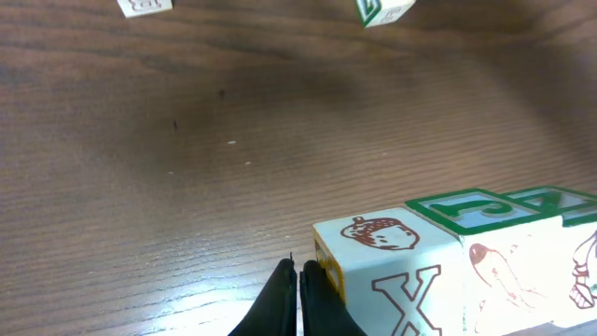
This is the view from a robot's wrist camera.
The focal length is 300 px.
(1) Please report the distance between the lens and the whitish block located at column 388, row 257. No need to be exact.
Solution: 7 cm
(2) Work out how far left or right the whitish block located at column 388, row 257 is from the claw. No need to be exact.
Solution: right: 2 cm
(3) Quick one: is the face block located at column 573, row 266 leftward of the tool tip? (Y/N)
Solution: N
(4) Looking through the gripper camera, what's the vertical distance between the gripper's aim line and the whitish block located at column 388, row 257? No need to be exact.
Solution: up: 2 cm
